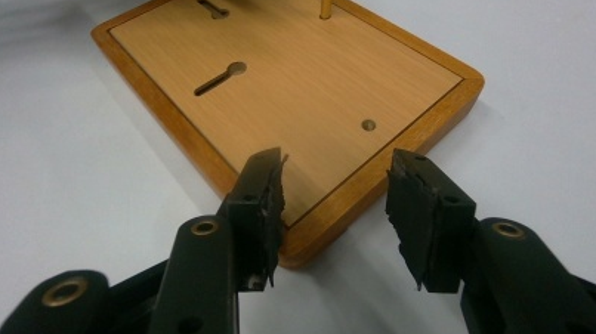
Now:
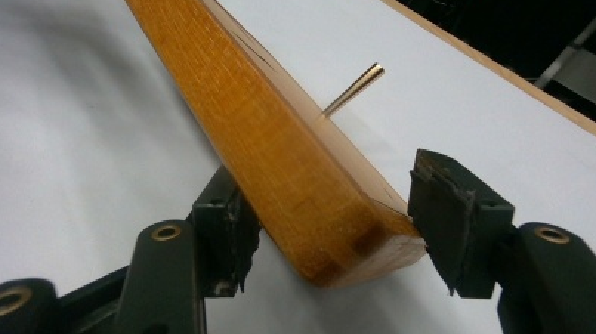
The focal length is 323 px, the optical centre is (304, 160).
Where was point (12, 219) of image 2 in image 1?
[64, 173]
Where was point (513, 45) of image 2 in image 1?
out of view
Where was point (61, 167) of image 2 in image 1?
[93, 124]
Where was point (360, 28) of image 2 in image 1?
out of view
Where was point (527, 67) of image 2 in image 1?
out of view
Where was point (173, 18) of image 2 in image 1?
out of view
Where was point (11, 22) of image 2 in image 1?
[30, 10]
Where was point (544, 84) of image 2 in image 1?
out of view
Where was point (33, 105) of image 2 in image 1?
[61, 77]
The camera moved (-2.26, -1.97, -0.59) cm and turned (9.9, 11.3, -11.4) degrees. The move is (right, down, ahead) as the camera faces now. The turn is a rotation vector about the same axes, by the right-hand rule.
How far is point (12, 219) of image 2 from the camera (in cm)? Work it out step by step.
Same point in image 1: (64, 173)
Lens distortion: small
Corrected for the turn = (64, 173) rotated by (-9.9, -11.3, 11.4) degrees = (-60, 172)
Disparity in x = -60 − 12 = -72 px
Pixels from centre = -60 − 304 = -364 px
Depth = (focal length × move right − pixels from centre × move ahead) ÷ disparity = (323 × (-2.26) − (-364) × (-0.59)) ÷ (-72) = (-729.98 − 214.76) ÷ (-72) = -944.74 ÷ (-72) = 13.1 cm
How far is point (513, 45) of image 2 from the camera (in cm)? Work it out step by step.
Same point in image 1: out of view, so can't triangulate
Depth by eye ≈ 154.2 cm
